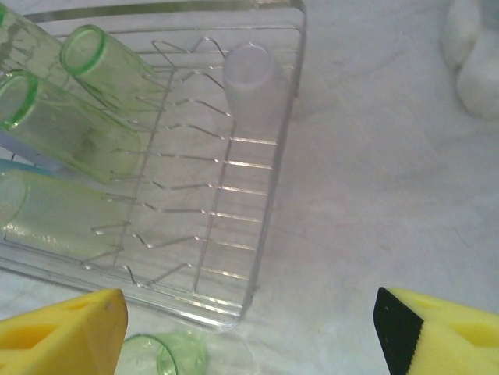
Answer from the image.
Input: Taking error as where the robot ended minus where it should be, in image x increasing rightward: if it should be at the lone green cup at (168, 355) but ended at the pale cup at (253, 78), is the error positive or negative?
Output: positive
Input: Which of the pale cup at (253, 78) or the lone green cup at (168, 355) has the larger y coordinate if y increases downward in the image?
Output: the lone green cup
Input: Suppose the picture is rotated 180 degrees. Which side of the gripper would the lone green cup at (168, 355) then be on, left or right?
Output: right
